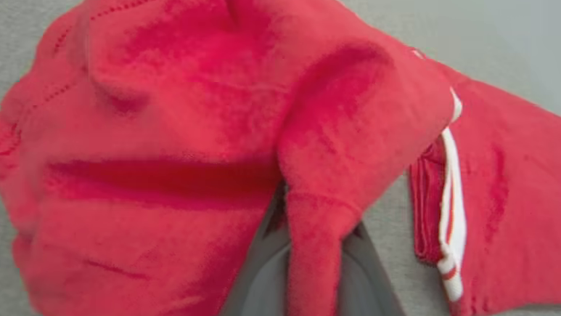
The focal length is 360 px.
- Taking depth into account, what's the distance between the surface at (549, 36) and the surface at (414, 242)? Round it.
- 74 centimetres
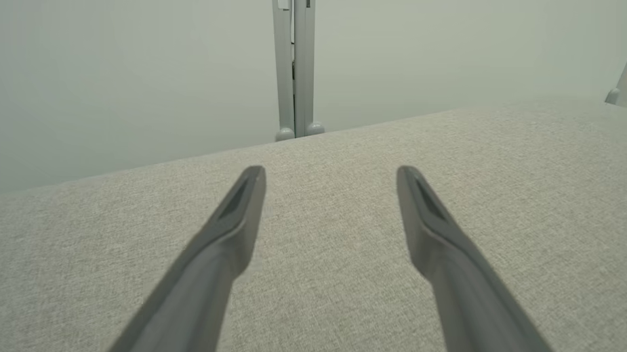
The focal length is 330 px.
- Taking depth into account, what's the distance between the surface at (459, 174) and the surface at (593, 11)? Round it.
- 83 centimetres
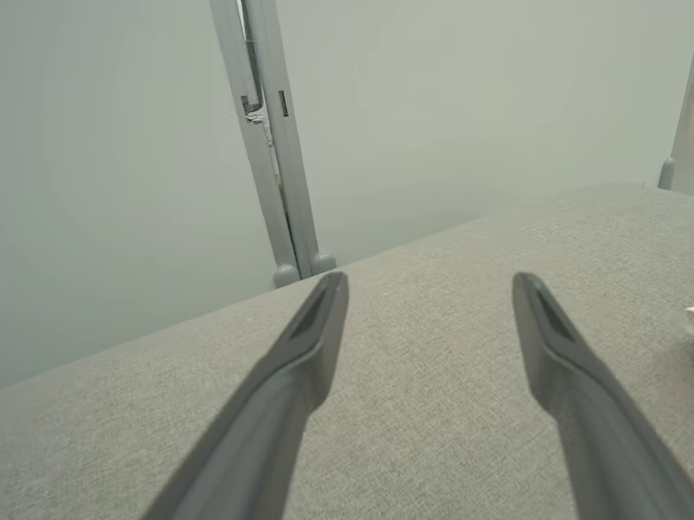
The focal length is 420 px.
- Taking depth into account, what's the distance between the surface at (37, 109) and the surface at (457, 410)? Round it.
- 55 centimetres
